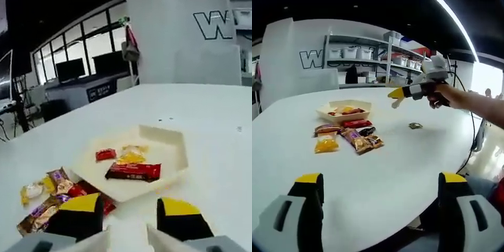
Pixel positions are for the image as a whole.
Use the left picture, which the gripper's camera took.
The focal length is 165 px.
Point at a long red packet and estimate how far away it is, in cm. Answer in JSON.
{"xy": [134, 171], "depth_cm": 25.4}
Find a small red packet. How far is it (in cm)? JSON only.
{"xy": [105, 155], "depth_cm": 32.3}
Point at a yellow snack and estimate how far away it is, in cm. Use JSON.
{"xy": [133, 155], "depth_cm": 28.7}
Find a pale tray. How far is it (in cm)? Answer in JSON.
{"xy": [174, 159], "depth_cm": 28.7}
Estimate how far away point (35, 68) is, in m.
4.667
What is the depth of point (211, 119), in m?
0.437
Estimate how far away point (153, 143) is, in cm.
35.3
